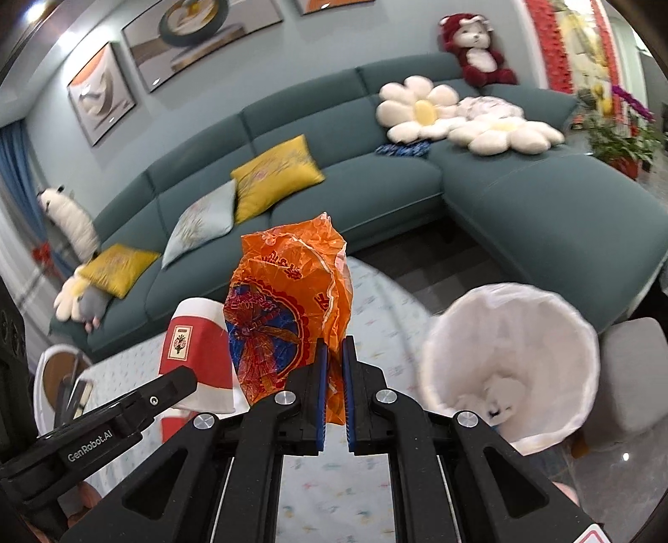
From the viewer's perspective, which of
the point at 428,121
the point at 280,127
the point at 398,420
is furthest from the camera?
the point at 280,127

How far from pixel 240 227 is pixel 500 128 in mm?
1169

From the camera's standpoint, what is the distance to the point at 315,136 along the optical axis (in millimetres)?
1263

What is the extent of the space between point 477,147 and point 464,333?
2.448ft

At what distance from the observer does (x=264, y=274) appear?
0.133 metres

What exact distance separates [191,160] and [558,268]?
172.8 centimetres

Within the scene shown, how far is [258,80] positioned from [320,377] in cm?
167.8

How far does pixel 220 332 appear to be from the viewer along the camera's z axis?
17.9 centimetres

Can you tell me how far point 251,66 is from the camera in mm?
1145

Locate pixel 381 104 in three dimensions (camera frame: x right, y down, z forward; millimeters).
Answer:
(249, -897, 1183)

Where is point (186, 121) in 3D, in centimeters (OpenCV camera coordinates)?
(-91.6, -94.0, 124.6)

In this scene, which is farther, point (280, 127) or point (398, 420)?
point (280, 127)

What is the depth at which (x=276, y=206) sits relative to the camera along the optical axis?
3.530ft

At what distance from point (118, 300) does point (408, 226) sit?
152.8 centimetres

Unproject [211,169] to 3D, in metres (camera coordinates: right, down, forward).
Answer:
(-0.705, -0.596, 1.317)

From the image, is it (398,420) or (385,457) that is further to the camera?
(385,457)

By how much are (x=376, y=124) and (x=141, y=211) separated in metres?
1.539

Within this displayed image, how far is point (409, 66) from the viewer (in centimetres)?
116.2

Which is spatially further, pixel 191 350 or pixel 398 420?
pixel 191 350

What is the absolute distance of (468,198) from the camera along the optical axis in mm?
735

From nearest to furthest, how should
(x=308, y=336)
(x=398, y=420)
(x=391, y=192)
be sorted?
(x=398, y=420)
(x=308, y=336)
(x=391, y=192)

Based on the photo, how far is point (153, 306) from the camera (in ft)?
3.213

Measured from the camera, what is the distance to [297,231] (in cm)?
14.8
